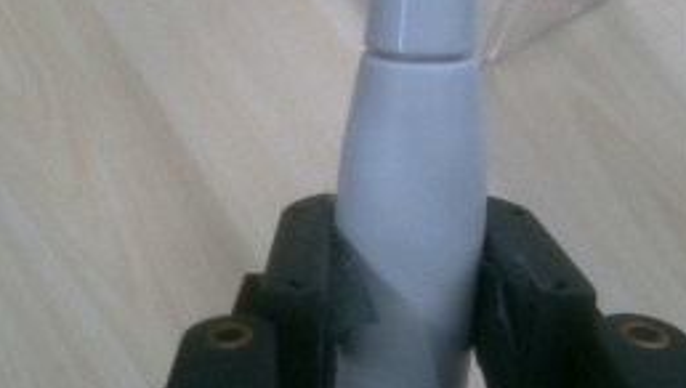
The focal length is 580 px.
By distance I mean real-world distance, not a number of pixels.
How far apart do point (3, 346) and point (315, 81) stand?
157 millimetres

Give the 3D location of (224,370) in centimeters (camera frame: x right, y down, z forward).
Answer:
(-1.3, 1.9, 6.2)

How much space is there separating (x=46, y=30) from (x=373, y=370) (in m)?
0.231

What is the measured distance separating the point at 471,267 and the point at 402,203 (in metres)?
0.016

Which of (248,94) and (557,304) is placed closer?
(557,304)

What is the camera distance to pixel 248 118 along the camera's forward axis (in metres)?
0.238

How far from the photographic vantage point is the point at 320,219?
3.67 inches

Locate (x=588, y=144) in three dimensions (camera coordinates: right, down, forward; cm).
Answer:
(10.0, -2.0, 23.4)

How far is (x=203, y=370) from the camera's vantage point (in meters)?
0.062

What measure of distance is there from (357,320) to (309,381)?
0.050 ft

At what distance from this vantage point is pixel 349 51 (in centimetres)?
24.7

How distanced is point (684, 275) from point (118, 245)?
217mm

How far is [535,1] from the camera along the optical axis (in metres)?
0.226

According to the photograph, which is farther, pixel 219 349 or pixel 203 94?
pixel 203 94

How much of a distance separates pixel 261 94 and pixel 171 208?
6.0 cm

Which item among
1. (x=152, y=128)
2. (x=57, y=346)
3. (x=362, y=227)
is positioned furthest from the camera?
(x=152, y=128)

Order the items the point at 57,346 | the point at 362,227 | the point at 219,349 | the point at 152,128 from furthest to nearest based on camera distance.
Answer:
the point at 152,128
the point at 57,346
the point at 362,227
the point at 219,349

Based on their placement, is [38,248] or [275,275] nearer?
[275,275]

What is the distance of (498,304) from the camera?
82mm

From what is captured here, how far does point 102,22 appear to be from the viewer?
252 millimetres

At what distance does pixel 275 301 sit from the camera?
72 millimetres

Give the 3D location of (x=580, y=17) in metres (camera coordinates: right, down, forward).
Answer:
(0.104, -0.077, 0.252)

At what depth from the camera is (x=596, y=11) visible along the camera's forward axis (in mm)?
252
